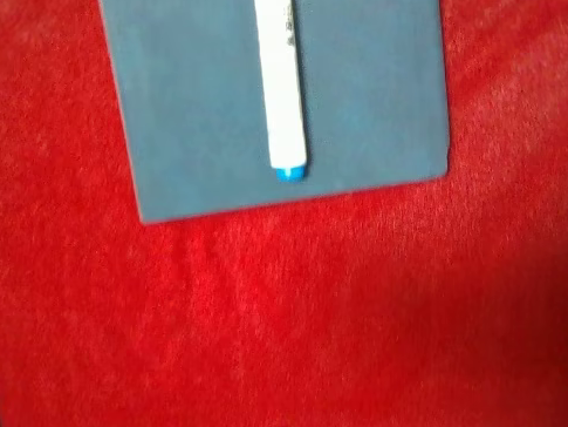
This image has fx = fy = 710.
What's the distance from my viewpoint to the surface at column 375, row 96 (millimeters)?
I'd say 335 millimetres.

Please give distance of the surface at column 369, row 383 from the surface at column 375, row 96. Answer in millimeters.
I'd say 154 millimetres.

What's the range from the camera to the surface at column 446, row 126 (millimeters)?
Somewhere near 349 millimetres.

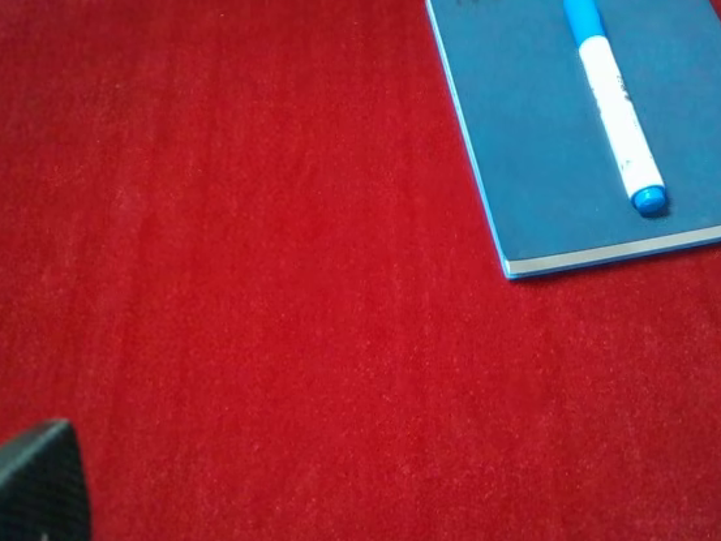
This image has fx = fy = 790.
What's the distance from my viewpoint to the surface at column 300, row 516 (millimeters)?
I'd say 338 millimetres.

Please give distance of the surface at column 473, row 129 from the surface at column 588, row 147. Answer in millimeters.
I'd say 59 millimetres.

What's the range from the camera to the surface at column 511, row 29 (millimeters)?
Somewhere near 444 millimetres.

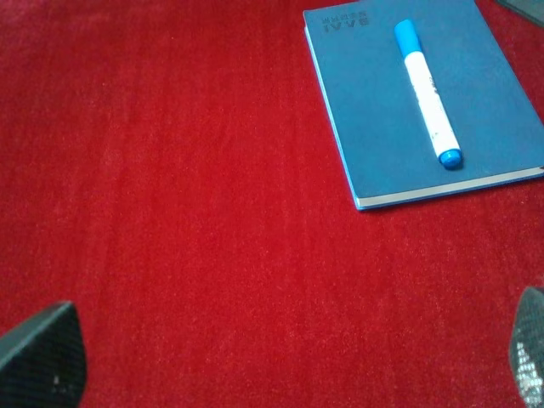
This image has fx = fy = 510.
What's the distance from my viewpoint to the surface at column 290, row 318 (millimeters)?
I'd say 350 millimetres.

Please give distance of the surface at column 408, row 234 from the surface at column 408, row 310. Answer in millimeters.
I'd say 57 millimetres.

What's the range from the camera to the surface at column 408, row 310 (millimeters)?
Somewhere near 347 millimetres.

